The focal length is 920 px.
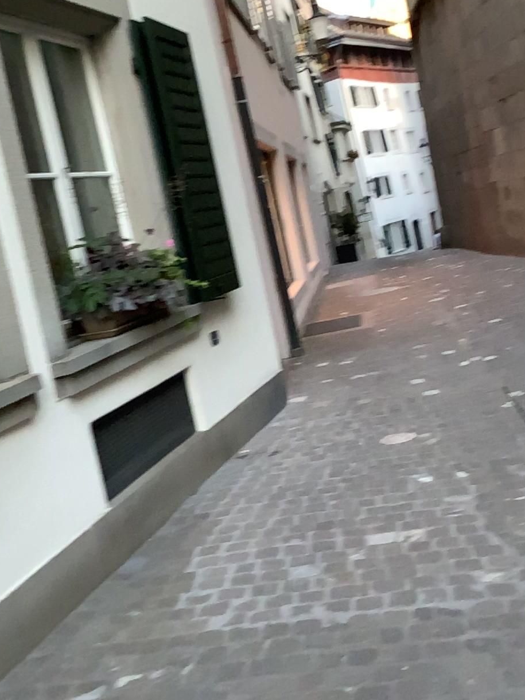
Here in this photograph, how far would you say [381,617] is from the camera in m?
3.02

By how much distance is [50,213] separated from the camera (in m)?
4.20

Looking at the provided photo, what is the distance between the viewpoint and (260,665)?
2849mm

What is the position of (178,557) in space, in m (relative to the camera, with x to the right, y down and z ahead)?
(-0.33, 0.83, 3.79)

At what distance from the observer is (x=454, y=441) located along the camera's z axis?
4716 mm

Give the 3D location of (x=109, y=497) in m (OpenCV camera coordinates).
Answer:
(-0.65, 0.63, 4.04)

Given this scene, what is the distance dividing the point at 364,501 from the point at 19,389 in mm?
1587

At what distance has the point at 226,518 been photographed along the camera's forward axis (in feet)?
13.6

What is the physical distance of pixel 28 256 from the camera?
12.5ft

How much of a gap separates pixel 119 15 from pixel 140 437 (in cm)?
222

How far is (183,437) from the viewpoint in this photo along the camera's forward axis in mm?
4853

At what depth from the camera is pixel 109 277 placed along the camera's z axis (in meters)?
4.19

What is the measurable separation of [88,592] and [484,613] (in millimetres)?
1527

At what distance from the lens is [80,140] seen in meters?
4.47

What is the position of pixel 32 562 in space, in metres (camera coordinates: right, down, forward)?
(-0.82, 0.75, 3.40)
